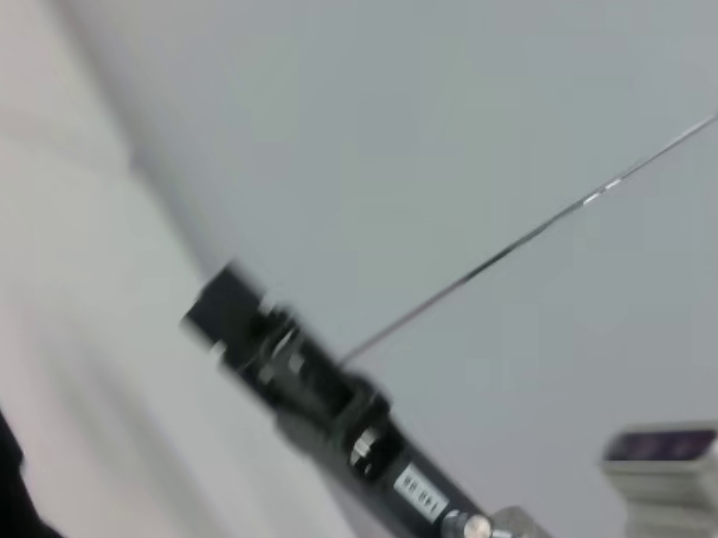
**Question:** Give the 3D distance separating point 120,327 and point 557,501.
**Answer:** 30.1 centimetres

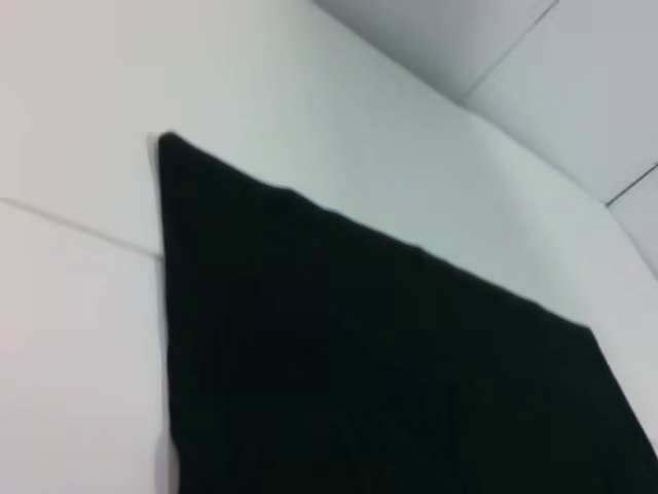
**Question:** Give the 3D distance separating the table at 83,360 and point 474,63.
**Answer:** 80.6 centimetres

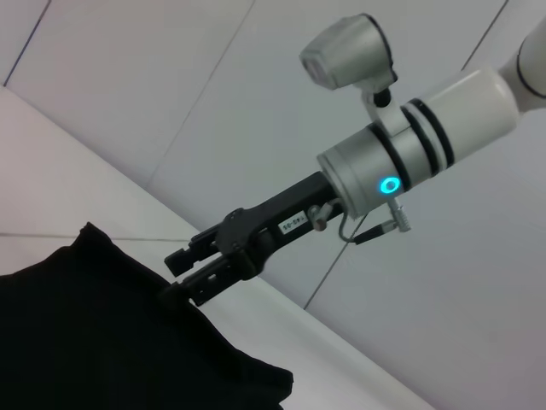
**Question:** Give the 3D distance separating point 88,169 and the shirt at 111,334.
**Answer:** 48.4 centimetres

